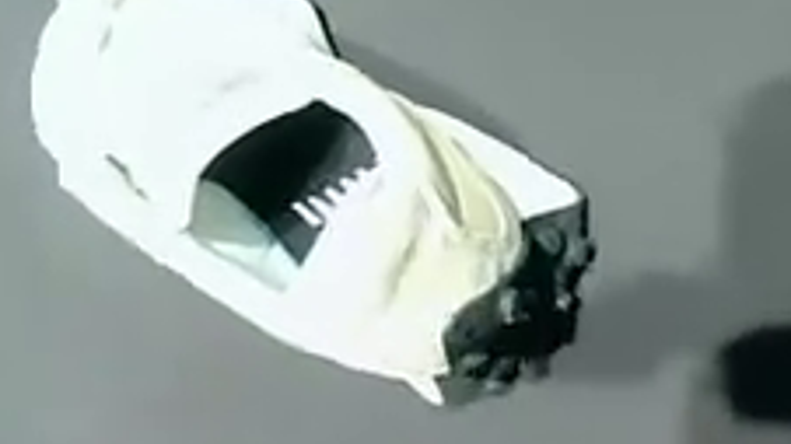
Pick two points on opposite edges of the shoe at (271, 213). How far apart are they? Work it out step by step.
Actual size ~ 8.2 cm
Endpoints: (213, 299), (366, 77)
Apparent size = sqrt((366 - 213)**2 + (299 - 77)**2) = 270 px
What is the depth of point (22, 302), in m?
0.409
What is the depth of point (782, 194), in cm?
23.3
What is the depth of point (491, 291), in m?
0.199
